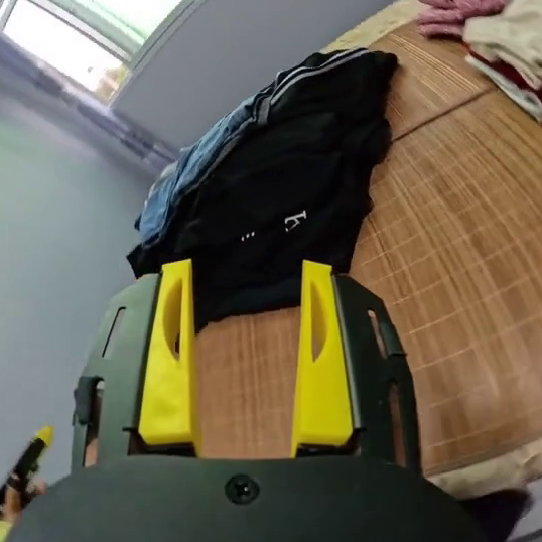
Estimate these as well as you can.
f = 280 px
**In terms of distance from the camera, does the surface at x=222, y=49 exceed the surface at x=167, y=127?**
No

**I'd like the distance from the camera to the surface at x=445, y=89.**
About 77 centimetres.

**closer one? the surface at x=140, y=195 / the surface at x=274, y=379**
It looks like the surface at x=274, y=379 is nearer.

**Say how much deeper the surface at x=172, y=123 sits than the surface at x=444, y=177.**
209 centimetres.

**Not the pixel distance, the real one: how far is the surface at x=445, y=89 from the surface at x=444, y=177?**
That's roughly 42 centimetres.

